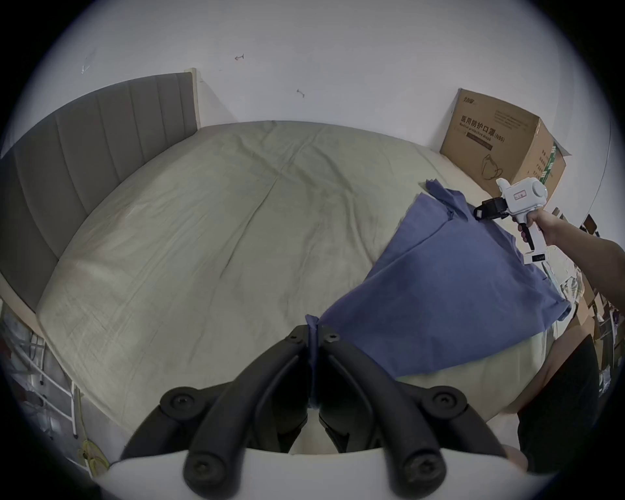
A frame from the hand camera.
In this image, the depth of the spot at pixel (454, 280) is roughly 219 mm.
The distance from the camera to the blue shirt at (450, 292) is 204 mm.
A string stretched from the spot at pixel (378, 335) to the blue shirt at (450, 292) would measure 132 mm.
Between the spot at pixel (321, 313) and the spot at pixel (473, 202), the one that lies farther from the camera is the spot at pixel (473, 202).
